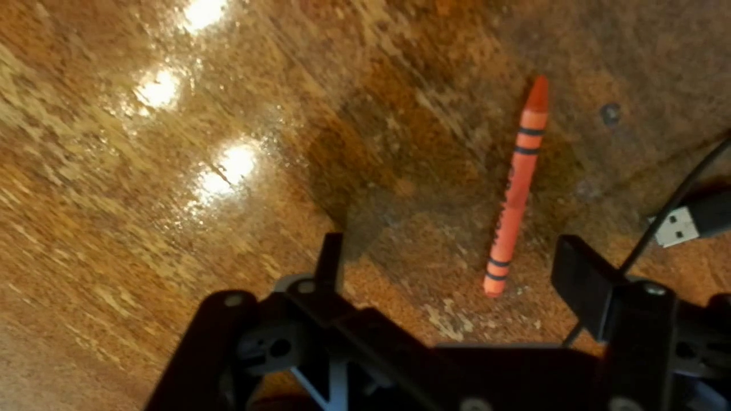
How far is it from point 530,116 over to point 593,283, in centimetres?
5.7 centimetres
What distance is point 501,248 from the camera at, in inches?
6.2 inches
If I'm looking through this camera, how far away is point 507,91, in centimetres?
13.7 centimetres
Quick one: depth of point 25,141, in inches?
5.8 inches
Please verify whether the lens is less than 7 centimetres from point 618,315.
No
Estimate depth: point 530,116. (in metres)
0.136 metres
